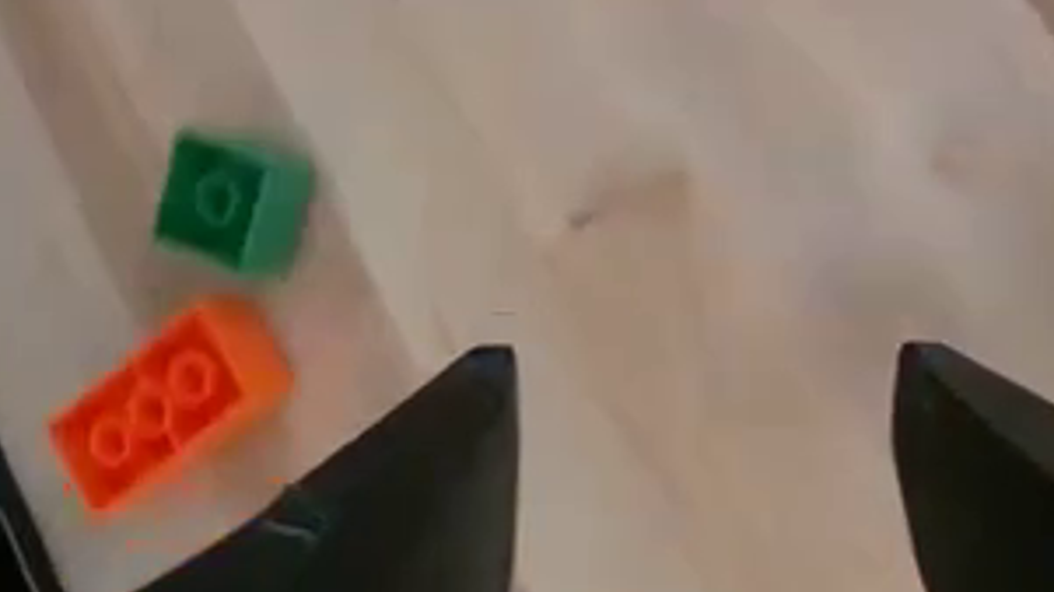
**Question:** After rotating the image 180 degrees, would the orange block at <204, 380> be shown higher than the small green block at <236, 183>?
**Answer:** Yes.

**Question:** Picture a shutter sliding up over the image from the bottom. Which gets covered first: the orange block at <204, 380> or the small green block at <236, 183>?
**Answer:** The orange block.

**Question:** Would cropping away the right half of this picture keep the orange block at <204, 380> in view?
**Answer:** Yes.

